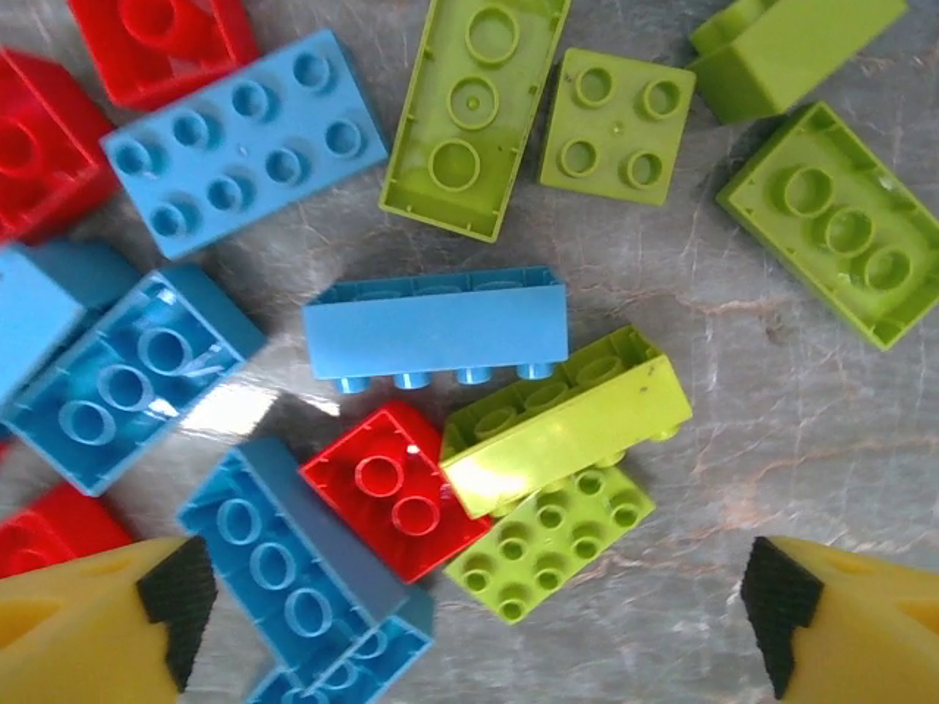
Q1. If you cropped rows off the bottom of the photo one at a time, which of the studded green brick @ <550, 543> or the yellow-green brick @ <565, 418> would disappear first?
A1. the studded green brick

Q2. Leave the leftmost of the two items and take the other. Which one gets taken, the studded green brick @ <550, 543> or the red brick @ <389, 492>?
A2. the studded green brick

Q3. If this picture were rotated 180 degrees, would the yellow-green brick @ <565, 418> end up to the right or left of the red brick @ <389, 492>?
A3. left

